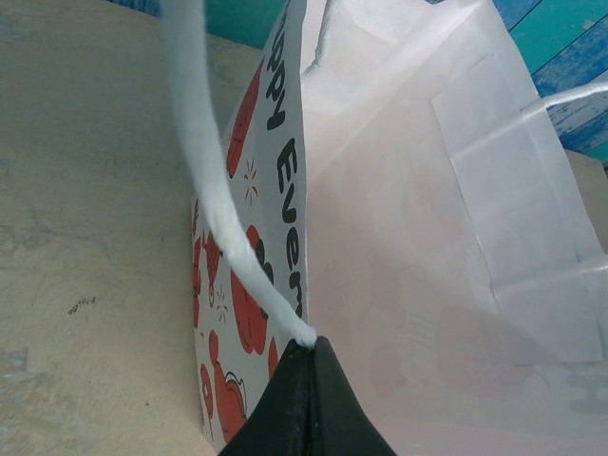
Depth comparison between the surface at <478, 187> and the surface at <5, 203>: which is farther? The surface at <5, 203> is the farther one.
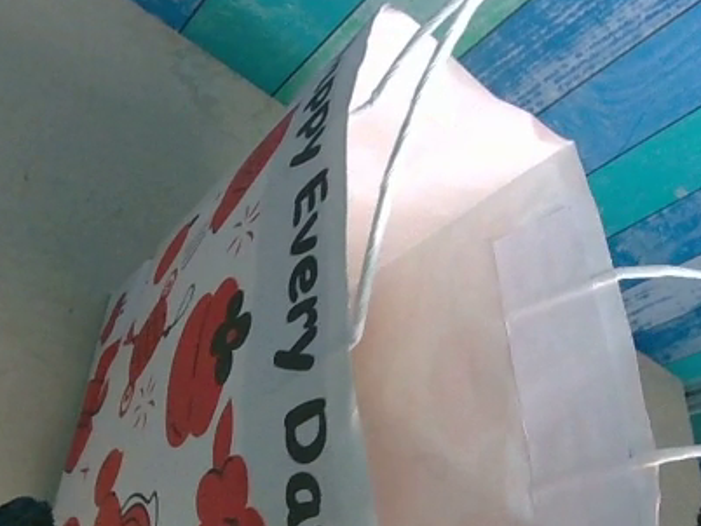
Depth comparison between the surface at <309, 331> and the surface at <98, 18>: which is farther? The surface at <98, 18> is the farther one.
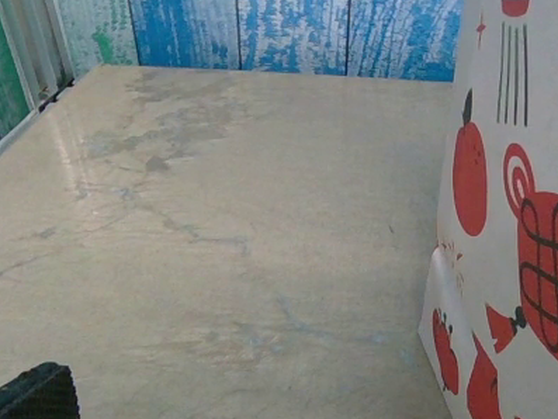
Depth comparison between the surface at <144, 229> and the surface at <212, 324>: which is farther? The surface at <144, 229> is the farther one.
